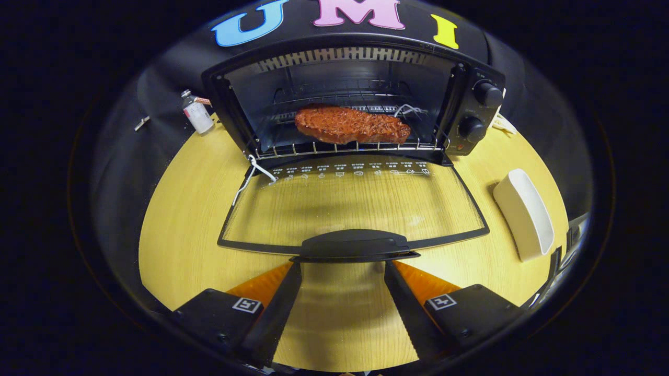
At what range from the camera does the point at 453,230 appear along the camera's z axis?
166 mm

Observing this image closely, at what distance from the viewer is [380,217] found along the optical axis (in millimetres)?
185

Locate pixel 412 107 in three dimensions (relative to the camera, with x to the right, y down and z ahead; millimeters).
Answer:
(109, -148, 206)

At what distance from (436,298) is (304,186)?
0.645ft

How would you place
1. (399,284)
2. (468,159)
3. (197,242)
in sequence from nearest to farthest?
1. (399,284)
2. (197,242)
3. (468,159)

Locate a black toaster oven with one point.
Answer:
[473, 112]

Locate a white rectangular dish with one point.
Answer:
[524, 213]

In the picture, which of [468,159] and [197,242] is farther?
[468,159]

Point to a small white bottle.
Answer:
(196, 112)

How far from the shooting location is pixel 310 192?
21.1 cm

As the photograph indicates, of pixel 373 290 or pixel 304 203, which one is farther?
pixel 304 203

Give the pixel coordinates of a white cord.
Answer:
(262,170)

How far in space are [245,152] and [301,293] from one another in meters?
0.198

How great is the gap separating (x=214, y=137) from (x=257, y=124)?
0.284 metres

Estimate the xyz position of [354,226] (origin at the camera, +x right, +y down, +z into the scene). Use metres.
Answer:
(0.016, 0.039, 0.180)

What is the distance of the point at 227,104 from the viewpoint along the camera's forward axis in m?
0.125

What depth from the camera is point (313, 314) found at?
0.412ft

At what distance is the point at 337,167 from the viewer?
0.763 ft

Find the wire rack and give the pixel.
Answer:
(345, 148)

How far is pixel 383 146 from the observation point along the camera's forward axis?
0.179 m

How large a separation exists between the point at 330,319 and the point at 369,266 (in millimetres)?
76

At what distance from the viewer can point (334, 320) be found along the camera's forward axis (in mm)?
120
